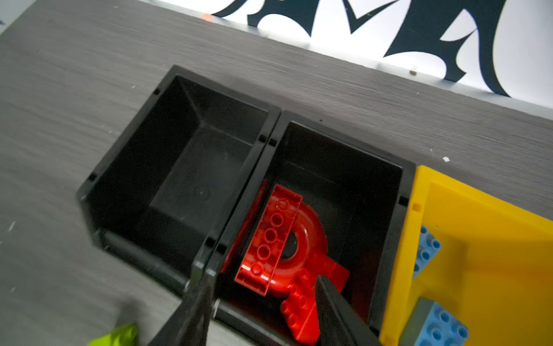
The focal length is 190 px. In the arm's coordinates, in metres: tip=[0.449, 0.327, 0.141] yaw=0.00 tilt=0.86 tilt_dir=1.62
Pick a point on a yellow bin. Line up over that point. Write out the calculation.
Yellow bin: pixel (488, 274)
Spot straight below the gripper: (269, 272)
Error right in the image ~ 0.205 m
Error up in the image ~ -0.002 m
Image right, in the arm's axes = (cos(yaw), sin(yaw)) = (cos(0.00), sin(0.00)) = (1.000, 0.000)
Image up, in the arm's axes = (-sin(yaw), cos(yaw)) = (0.000, 1.000)
Move = error right * image right + error up * image up = 0.205 * (1.000, 0.000) + (-0.002) * (0.000, 1.000) = (0.205, -0.002) m
Target = tip + move = (0.449, 0.327) + (0.205, -0.002) = (0.654, 0.325) m
Length of the move = sqrt(0.205**2 + (-0.002)**2) = 0.205 m
Lined up to begin with (within 0.02 m)? 0.205 >= 0.02, so no
